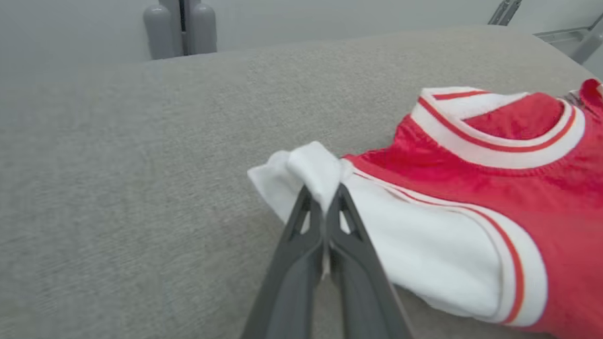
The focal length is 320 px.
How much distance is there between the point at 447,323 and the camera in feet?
0.532

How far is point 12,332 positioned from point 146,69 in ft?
0.612

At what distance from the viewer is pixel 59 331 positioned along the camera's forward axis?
5.22 inches

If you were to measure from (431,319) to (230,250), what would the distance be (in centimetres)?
11.0

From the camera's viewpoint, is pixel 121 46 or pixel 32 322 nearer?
pixel 32 322

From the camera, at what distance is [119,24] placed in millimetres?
501

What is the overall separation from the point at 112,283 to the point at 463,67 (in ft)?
1.254

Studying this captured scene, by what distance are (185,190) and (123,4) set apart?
17.16 inches

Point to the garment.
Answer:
(602,198)

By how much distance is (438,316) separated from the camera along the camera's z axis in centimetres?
16.4

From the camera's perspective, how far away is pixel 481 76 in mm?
350

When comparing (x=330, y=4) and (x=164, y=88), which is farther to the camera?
(x=330, y=4)

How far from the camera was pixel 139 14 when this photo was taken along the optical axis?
1.653 feet

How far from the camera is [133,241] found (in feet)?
0.526

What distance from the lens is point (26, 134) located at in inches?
7.56

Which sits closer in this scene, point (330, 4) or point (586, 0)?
point (330, 4)

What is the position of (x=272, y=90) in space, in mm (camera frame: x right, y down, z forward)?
(-22, -62, 258)

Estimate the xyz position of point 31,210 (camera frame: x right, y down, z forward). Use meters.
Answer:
(-0.129, 0.020, 0.162)
